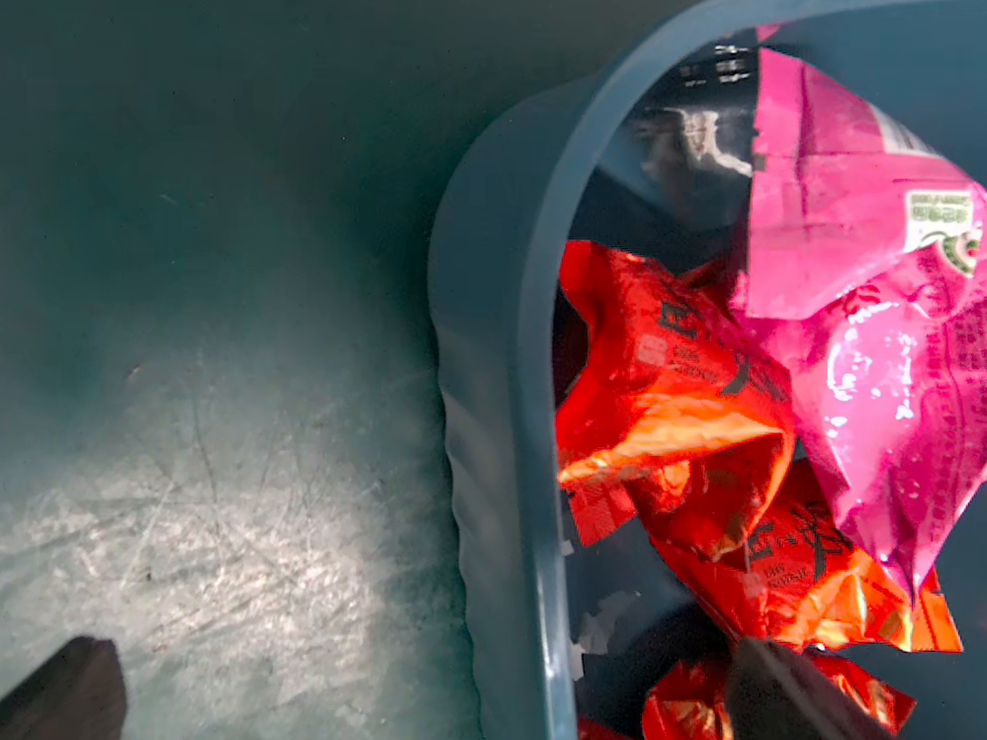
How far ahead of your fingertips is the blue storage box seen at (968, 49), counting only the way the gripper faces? 9.4 cm
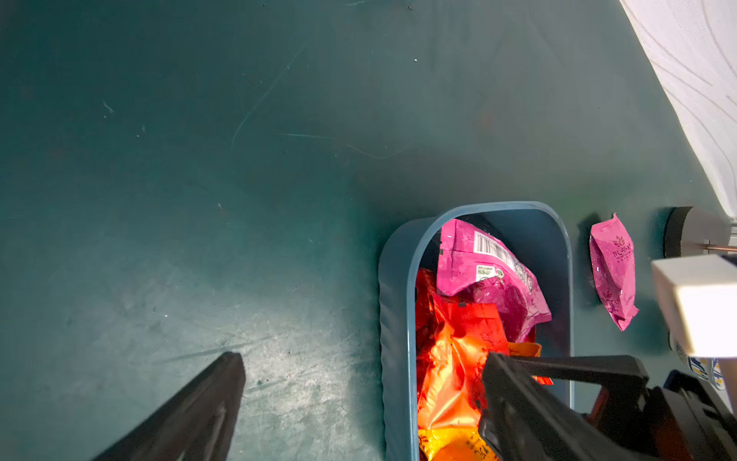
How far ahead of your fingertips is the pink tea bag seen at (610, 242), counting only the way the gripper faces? 21.3 cm
